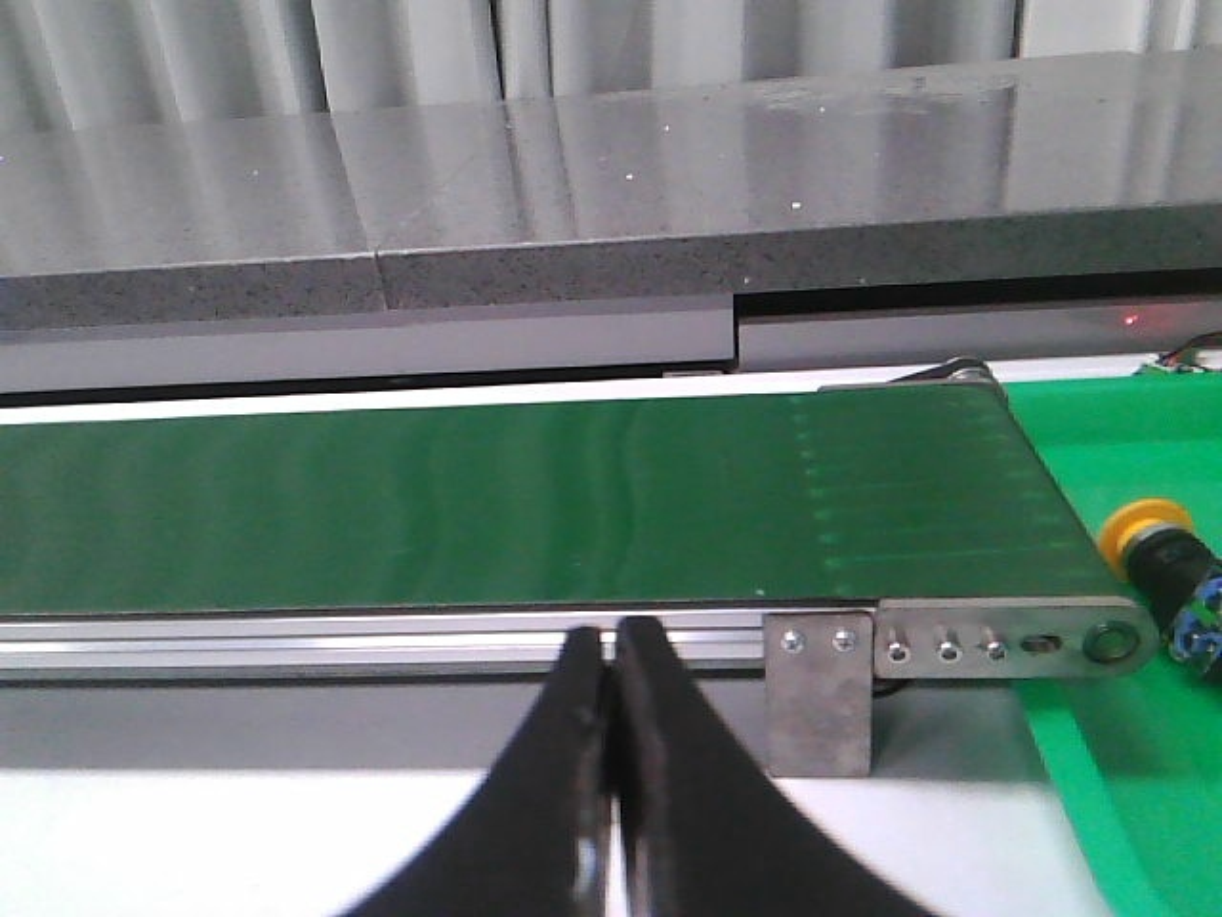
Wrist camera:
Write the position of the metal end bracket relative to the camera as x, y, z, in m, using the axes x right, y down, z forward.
(0.065, 0.080, 0.298)
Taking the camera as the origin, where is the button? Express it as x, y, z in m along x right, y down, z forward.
(0.202, 0.040, 0.352)
